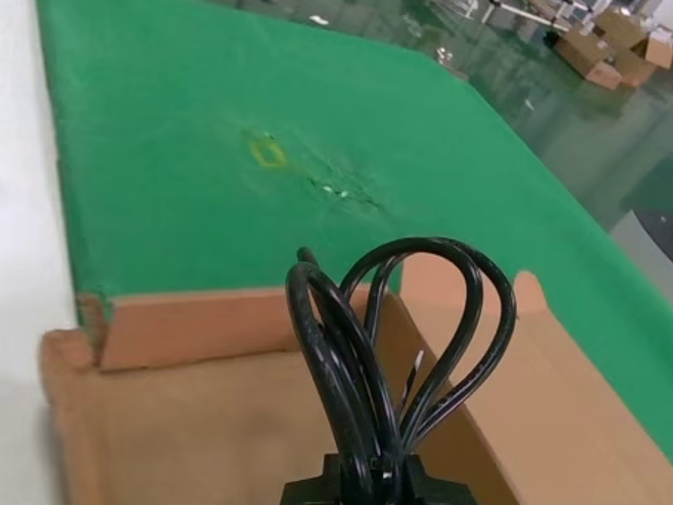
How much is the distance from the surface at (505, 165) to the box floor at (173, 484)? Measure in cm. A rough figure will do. 58 centimetres.
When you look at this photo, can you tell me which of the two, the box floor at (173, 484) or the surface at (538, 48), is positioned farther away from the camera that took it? The surface at (538, 48).
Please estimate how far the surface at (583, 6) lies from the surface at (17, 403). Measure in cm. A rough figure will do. 542 centimetres.
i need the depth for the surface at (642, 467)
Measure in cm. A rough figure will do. 43 centimetres.
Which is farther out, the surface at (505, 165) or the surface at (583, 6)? The surface at (583, 6).
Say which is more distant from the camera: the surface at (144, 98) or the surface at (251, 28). The surface at (251, 28).
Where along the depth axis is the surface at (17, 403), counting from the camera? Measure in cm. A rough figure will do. 28 centimetres.
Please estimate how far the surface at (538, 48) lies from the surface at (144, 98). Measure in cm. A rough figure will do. 452 centimetres.
